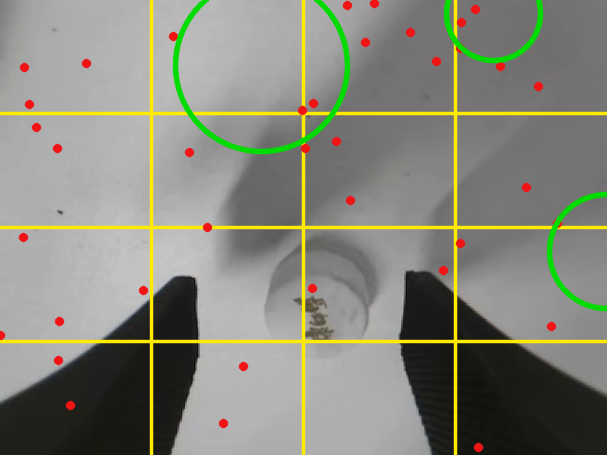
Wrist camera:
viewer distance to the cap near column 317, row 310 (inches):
4.8
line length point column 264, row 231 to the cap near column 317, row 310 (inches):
1.0
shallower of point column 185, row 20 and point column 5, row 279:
point column 185, row 20
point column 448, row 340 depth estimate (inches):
3.5
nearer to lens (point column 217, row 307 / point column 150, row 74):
point column 150, row 74
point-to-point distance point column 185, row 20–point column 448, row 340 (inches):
3.4
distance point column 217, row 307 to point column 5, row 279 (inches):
2.6
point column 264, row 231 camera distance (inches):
4.9
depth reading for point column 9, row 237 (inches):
5.4
